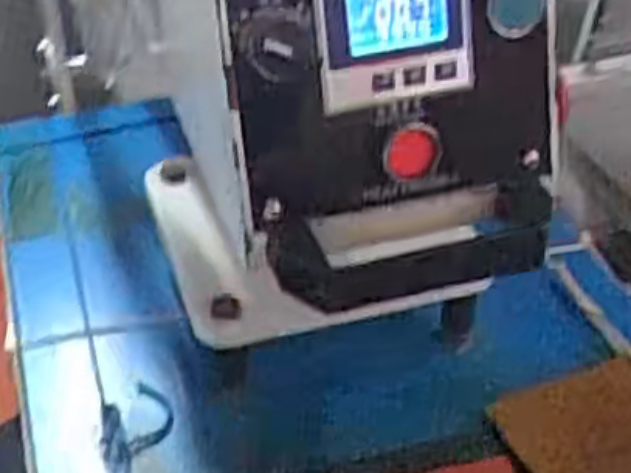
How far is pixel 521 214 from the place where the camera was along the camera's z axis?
0.525 meters

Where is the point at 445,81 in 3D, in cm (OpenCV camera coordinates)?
(6.0, -7.2, 48.0)

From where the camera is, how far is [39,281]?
739 millimetres

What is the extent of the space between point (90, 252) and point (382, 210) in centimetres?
33.0

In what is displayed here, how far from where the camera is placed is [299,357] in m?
0.689

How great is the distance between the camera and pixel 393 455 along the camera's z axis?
0.628 metres

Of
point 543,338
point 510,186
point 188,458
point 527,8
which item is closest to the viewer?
point 527,8

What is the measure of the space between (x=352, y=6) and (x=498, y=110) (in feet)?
0.295

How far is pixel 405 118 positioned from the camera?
48.5 cm

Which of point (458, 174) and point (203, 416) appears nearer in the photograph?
point (458, 174)

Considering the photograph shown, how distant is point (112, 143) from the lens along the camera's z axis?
0.915 m

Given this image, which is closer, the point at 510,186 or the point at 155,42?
the point at 510,186

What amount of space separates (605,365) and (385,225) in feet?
0.771

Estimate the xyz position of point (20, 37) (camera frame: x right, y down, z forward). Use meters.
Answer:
(-0.365, -0.246, 1.234)

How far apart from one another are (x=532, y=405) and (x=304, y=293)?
226 millimetres

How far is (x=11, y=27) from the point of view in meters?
1.228

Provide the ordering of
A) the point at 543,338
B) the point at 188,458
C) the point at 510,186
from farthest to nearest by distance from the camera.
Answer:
1. the point at 543,338
2. the point at 188,458
3. the point at 510,186

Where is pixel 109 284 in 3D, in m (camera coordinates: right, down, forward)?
(-0.148, 0.035, 0.733)

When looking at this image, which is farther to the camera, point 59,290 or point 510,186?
point 59,290

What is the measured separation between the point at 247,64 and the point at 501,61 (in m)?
0.121

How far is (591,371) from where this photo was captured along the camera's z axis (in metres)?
0.668

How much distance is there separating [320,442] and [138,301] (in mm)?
176

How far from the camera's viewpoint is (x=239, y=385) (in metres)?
0.680
